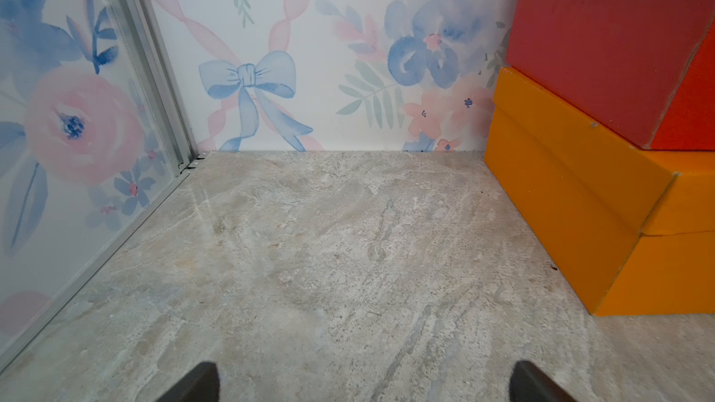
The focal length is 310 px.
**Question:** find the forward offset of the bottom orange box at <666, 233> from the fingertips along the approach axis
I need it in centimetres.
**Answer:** 9.4 centimetres

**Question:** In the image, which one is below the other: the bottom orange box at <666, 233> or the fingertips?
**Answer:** the fingertips

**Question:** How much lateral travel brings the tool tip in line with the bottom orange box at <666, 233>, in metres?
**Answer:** right by 0.181 metres

